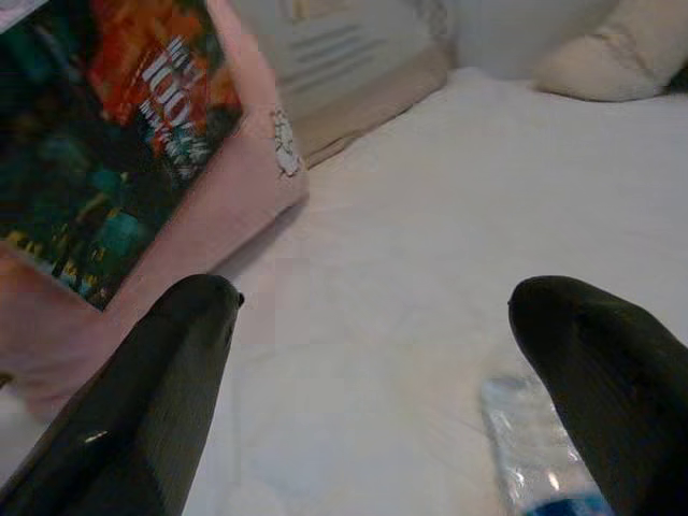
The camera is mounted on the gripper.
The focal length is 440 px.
Guess how far the spot at column 339, row 303 is from the lens. Measure in centimeters.
Answer: 37.7
Tell me the distance from the viewpoint to the spot at column 205, row 376. Measure in centimeters.
Answer: 8.2
closer to camera: the spot at column 334, row 428 or the spot at column 575, row 442?
Answer: spot at column 575, row 442
What is the depth value of the spot at column 347, row 398, in centimeters?
Answer: 29.3
the depth at the spot at column 325, row 318, in centimeters?
Answer: 36.1
Find the depth of the spot at column 447, row 370. Measure in centimeters.
Answer: 31.0
